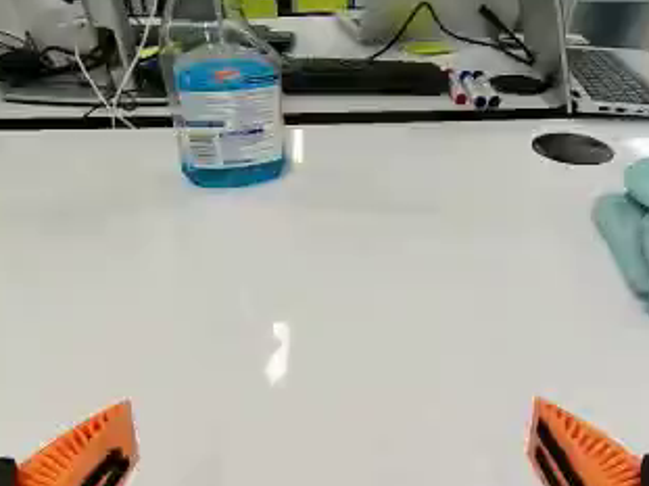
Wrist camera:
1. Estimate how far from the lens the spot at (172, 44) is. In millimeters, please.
457 mm
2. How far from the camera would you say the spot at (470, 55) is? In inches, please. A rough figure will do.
36 in
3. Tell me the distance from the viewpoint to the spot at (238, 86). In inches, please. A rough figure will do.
19 in
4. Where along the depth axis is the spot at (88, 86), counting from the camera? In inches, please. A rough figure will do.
28 in
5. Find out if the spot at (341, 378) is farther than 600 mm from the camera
no
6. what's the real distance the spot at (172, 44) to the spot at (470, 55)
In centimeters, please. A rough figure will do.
63 cm
